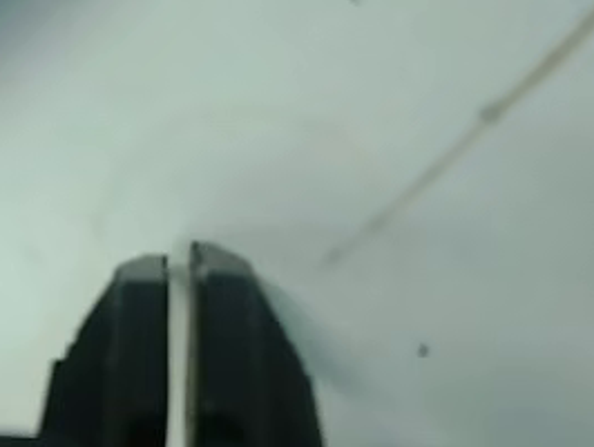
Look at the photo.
3D dist the spot at pixel x=141, y=215 to the spot at pixel x=362, y=92 (cm): 4.4
the spot at pixel x=141, y=215 depth value (cm): 12.1
the spot at pixel x=362, y=92 camera distance (cm): 11.8
depth of the spot at pixel x=369, y=360 (cm): 12.5
lens-to-spot at pixel x=39, y=115 distance (cm): 11.9
depth at the spot at pixel x=193, y=117 (cm): 11.9
distance the spot at pixel x=233, y=124 to the spot at pixel x=193, y=117 (cm): 0.7
the spot at pixel x=552, y=146 range from camera (cm): 11.9
